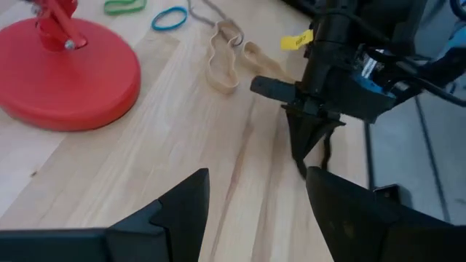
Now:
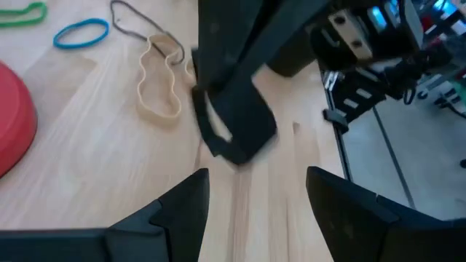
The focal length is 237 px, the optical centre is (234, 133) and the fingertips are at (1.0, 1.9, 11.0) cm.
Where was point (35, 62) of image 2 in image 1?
[141, 39]
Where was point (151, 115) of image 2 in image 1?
[217, 84]
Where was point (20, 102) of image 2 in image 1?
[135, 67]
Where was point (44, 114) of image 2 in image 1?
[148, 77]
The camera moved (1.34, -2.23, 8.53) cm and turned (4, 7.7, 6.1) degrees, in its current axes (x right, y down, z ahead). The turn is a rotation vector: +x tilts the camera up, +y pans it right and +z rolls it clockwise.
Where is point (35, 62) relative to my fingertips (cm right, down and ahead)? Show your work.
Same point in image 1: (141, 39)
Lens distortion: small
Without the rotation = (141, 39) rotated by (-4, -7.7, -6.1) degrees = (96, 65)
Parallax in x = 96 - 35 = 61 px
Pixels from centre = 96 - 234 = -138 px
Depth = (focal length * move right - pixels from centre * move ahead) / parallax = (237 * 1.34 - (-138) * 8.53) / 61 = (317.58 - (-1177.14)) / 61 = 1494.72 / 61 = 24.5 cm
Right of the camera ~ -21.0 cm
Down from the camera ~ -7.5 cm
Offset = (right, down, depth) - fingertips = (-21.0, -7.5, 24.5) - (1.0, 1.9, 11.0) = (-22.0, -9.4, 13.5) cm
Between the fingers? no
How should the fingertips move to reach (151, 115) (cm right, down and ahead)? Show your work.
Same point in image 1: (217, 84)
Lens distortion: small
Without the rotation = (217, 84) rotated by (-4, -7.7, -6.1) degrees = (181, 104)
Parallax in x = 181 - 151 = 30 px
Pixels from centre = 181 - 234 = -53 px
Depth = (focal length * move right - pixels from centre * move ahead) / parallax = (237 * 1.34 - (-53) * 8.53) / 30 = (317.58 - (-452.09)) / 30 = 769.67 / 30 = 25.7 cm
Right of the camera = (x - centre x) * depth / focal length = (151 - 234) * 25.7 / 237 = -9.0 cm
Down from the camera = (y - centre y) * depth / focal length = (115 - 133) * 25.7 / 237 = -2.0 cm
Offset = (right, down, depth) - fingertips = (-9.0, -2.0, 25.7) - (1.0, 1.9, 11.0) = (-10.0, -3.9, 14.7) cm
Between the fingers? no
